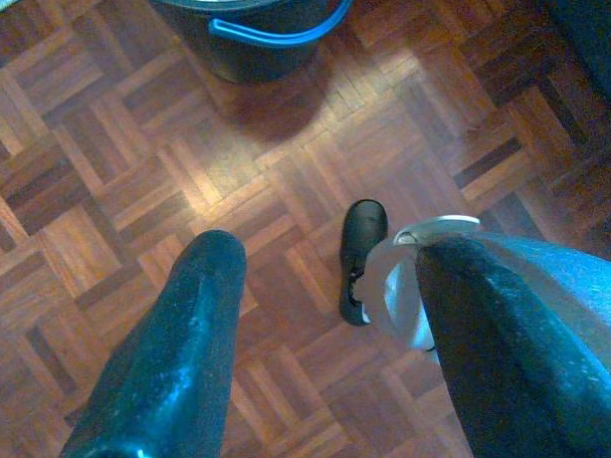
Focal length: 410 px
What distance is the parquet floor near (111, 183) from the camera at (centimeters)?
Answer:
roughly 65.4 centimeters
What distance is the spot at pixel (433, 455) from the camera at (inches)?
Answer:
roughly 25.8 inches
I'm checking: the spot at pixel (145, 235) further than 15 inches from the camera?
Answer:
yes
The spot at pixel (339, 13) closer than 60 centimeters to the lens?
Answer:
yes
